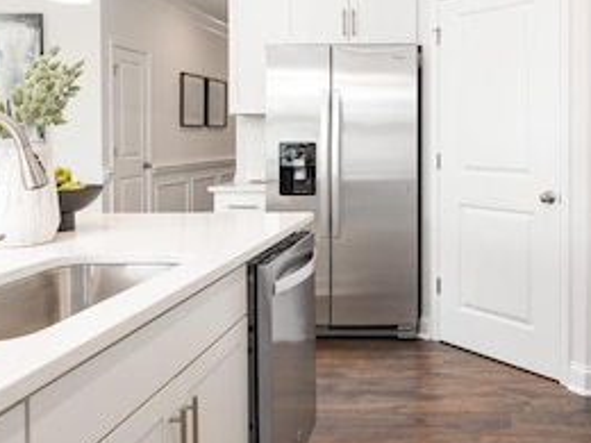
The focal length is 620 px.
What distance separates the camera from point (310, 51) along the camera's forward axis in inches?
152

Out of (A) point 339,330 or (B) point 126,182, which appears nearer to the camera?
(A) point 339,330

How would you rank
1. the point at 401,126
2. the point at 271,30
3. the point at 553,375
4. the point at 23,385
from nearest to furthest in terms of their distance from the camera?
the point at 23,385 → the point at 553,375 → the point at 401,126 → the point at 271,30

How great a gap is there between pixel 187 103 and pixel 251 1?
2.96 m

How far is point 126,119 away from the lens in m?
6.23

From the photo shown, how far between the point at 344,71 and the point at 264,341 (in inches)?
90.0

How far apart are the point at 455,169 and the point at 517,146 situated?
0.45 m

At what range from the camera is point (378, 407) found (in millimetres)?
2888

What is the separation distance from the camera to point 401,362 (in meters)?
3.46

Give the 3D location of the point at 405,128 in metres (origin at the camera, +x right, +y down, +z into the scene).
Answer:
(0.68, -0.57, 3.73)

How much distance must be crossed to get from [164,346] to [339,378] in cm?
201

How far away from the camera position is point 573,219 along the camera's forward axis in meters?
2.81

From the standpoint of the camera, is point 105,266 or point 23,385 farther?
point 105,266

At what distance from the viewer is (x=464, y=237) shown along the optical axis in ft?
11.4

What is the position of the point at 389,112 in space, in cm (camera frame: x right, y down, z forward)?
(58, -67, 375)

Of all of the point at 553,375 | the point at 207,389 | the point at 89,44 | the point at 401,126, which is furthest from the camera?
the point at 89,44

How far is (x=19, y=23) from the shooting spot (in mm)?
5899

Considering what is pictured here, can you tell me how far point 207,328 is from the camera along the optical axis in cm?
165

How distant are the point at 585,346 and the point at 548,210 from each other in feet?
2.18

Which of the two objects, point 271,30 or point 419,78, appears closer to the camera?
point 419,78

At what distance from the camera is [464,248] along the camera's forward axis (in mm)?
3469

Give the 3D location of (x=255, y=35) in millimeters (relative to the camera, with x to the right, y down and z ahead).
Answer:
(-267, -1358, 4565)

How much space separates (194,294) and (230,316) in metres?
0.27
